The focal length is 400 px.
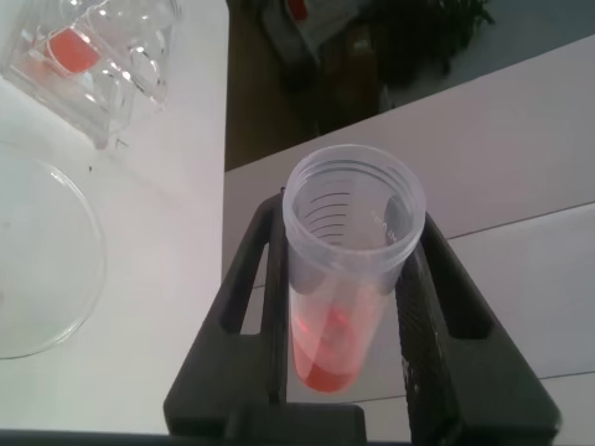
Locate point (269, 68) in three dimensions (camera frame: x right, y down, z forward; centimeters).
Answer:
(-21.4, -120.3, 315.3)

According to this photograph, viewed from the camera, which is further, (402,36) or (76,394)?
(402,36)

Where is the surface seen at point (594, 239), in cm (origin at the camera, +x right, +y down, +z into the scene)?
(76.2, 4.3, 100.6)

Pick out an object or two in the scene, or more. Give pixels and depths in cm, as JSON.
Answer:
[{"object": "red tube", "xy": [346, 279], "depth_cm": 9.9}]

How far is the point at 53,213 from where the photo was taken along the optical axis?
10.82 inches

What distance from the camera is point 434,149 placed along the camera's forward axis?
114.3cm

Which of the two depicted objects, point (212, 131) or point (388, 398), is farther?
point (388, 398)

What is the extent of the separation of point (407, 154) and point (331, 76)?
2479 millimetres

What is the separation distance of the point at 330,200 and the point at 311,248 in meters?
0.032

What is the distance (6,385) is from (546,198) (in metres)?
1.214

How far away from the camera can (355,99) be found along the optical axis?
3.421 meters

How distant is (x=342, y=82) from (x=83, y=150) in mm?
3337

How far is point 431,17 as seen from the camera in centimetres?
373.1

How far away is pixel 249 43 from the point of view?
115.09 inches

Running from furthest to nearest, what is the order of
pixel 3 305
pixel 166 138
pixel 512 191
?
pixel 512 191, pixel 166 138, pixel 3 305

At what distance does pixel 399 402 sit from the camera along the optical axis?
100.2 cm

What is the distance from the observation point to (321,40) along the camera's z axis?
3346 mm

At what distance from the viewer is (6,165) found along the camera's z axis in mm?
256
